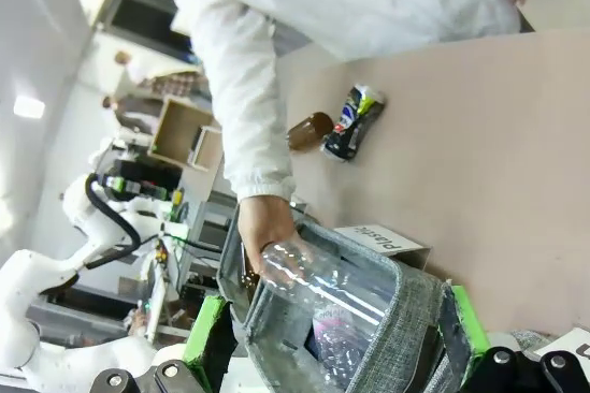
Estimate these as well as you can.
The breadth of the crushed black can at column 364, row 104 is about 4.9 cm.
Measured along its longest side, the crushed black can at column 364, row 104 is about 13.2 cm.
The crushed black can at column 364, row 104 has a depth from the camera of 61.9 cm.
